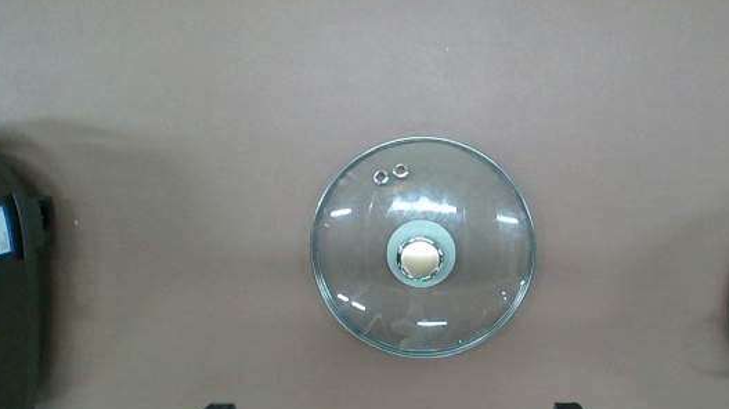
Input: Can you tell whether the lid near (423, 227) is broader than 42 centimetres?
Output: no
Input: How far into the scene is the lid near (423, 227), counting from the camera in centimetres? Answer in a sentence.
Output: The camera's distance to the lid near (423, 227) comes out to 54.7 centimetres.
